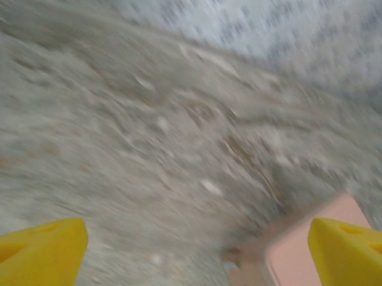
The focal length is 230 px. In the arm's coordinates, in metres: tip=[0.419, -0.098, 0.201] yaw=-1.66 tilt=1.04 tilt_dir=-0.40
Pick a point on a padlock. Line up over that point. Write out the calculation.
Padlock: at (230, 265)
Where the gripper would land: (111, 255)
Offset right in the image ≈ 0.137 m
Offset up in the image ≈ -0.009 m
Image right, in the arm's axes = (cos(yaw), sin(yaw)) = (cos(-1.66), sin(-1.66)) = (-0.089, -0.996)
Image up, in the arm's axes = (-sin(yaw), cos(yaw)) = (0.996, -0.089)
Move = offset right × image right + offset up × image up = 0.137 × (-0.089, -0.996) + (-0.009) × (0.996, -0.089) = (-0.021, -0.136) m
Target = tip + move = (0.419, -0.098) + (-0.021, -0.136) = (0.398, -0.234) m
Distance to move = √((-0.021)² + (-0.136)²) = 0.138 m
Lined up before the move (within 0.02 m)? 0.138 ≥ 0.02, so no
